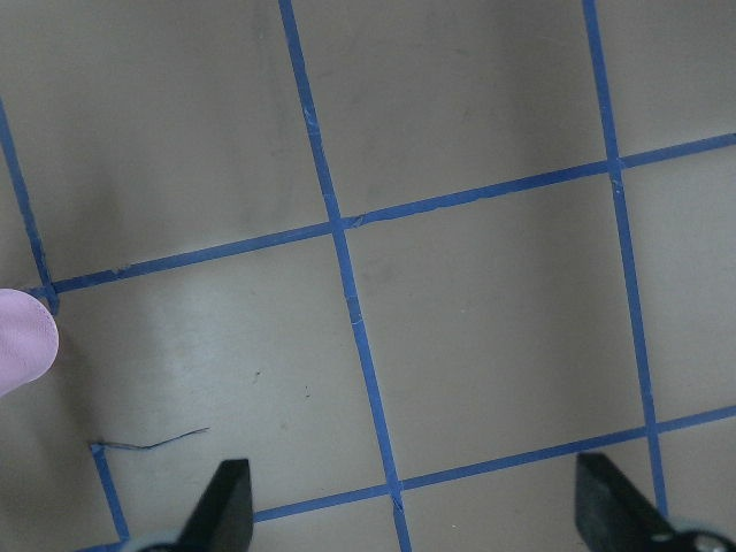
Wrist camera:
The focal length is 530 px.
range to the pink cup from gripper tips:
37.8 cm
